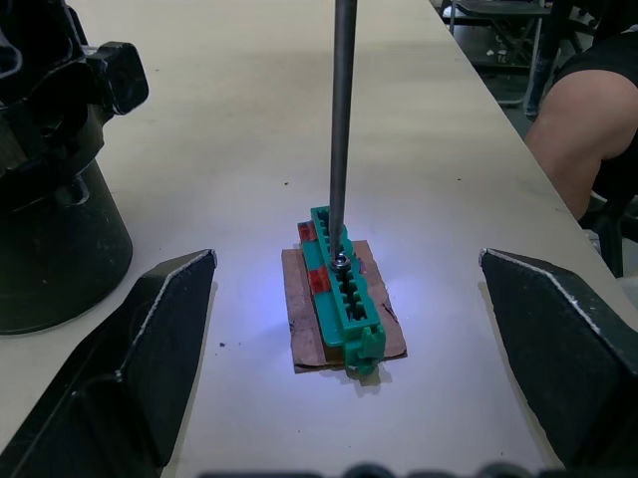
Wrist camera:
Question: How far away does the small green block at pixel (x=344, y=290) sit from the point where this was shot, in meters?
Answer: 0.097 meters.

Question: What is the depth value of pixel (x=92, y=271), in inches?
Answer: Roughly 4.0 inches from the viewpoint.

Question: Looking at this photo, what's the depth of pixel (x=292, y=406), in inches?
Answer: It's roughly 3.4 inches from the lens.

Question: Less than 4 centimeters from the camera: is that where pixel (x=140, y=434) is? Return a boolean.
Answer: False

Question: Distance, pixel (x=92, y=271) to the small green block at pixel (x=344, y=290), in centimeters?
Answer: Close to 6.6 centimeters.

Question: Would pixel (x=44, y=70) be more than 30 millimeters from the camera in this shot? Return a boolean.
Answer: True

